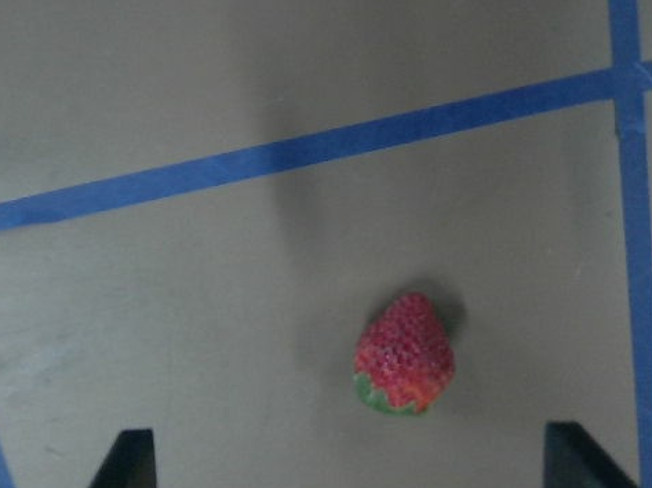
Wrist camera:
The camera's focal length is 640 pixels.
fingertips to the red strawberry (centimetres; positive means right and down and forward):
[+2.0, -0.7, +3.7]
